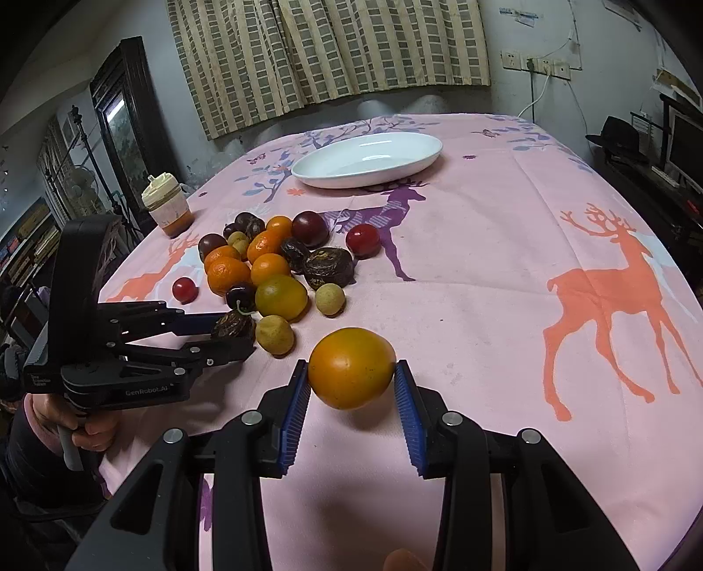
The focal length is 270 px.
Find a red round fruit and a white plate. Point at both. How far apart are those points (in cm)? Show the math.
Red round fruit: at (362, 238), depth ≈ 24.0 cm
White plate: at (382, 157), depth ≈ 44.1 cm
Difference in the image plane ≈ 20.7 cm
Depth difference = 44.1 - 24.0 = 20.1 cm
Straight-line distance = √(difference in the image plane² + depth difference²) = √(20.7² + 20.1²) = 28.9 cm
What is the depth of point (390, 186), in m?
0.35
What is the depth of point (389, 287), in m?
0.21
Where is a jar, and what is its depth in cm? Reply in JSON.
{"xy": [164, 199], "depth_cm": 39.2}
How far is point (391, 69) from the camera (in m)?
0.79
